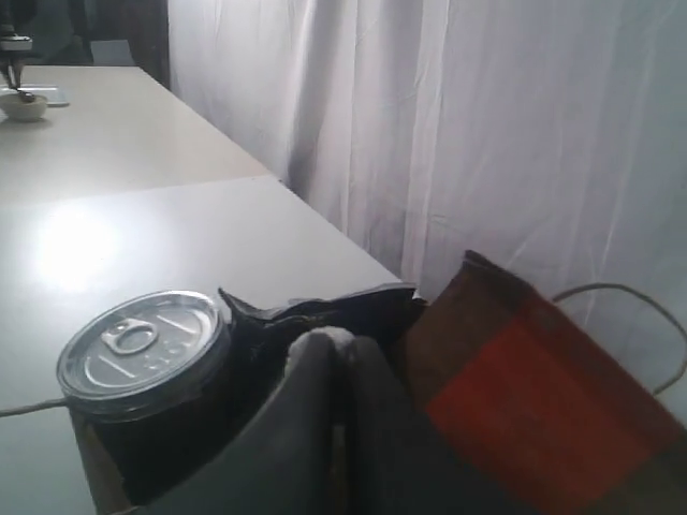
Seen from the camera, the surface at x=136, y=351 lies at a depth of 10 inches.
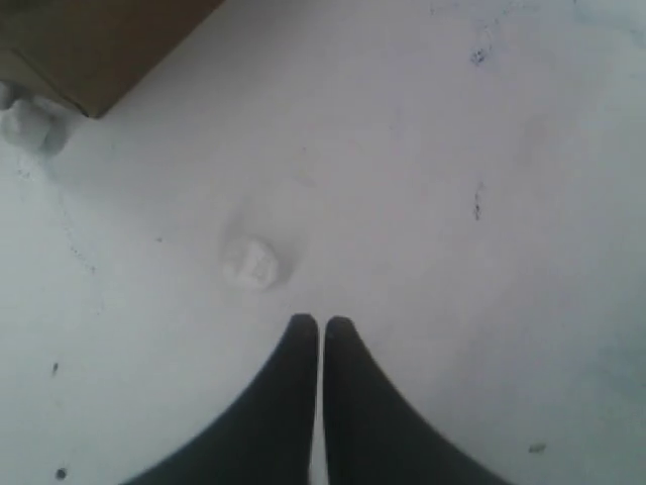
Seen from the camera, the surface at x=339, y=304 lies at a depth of 8 inches.
